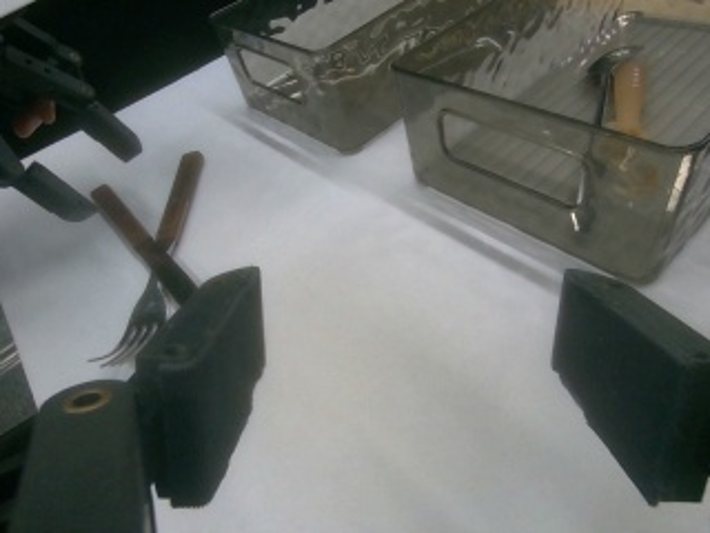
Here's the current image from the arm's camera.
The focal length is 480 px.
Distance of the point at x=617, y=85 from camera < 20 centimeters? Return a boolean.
False

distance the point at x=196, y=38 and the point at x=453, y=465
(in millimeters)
Roughly 1084 millimeters.

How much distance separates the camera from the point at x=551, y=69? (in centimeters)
Looks like 35.3 centimeters.

